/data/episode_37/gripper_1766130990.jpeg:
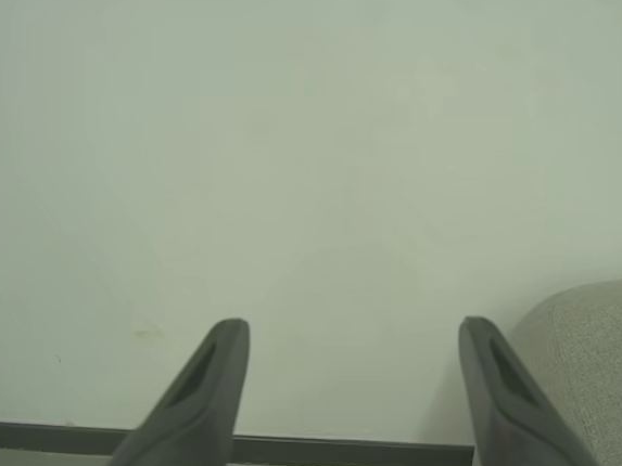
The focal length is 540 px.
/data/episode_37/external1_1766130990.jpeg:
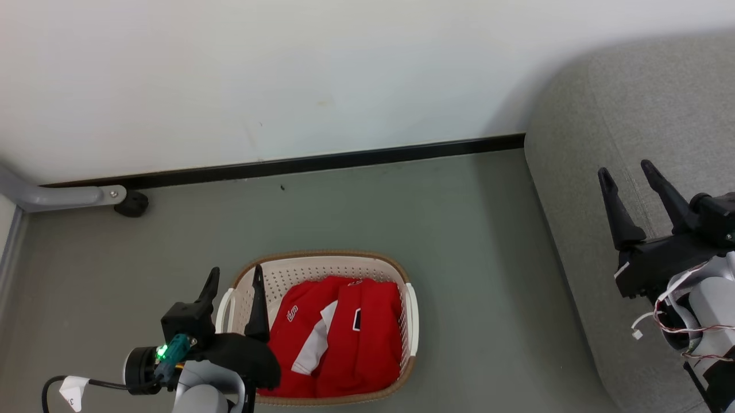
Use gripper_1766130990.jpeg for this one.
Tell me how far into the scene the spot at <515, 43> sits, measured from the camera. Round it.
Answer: 41 cm.
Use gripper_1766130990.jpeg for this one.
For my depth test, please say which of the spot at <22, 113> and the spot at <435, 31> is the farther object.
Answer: The spot at <22, 113>.
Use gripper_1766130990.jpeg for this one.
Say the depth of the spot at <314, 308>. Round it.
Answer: 56 cm.
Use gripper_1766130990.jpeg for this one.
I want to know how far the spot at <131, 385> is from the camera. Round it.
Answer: 66 cm.
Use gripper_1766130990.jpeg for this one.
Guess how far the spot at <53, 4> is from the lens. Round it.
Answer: 48 cm.
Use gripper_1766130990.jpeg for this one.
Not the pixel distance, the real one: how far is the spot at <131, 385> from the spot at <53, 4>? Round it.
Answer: 41 cm.
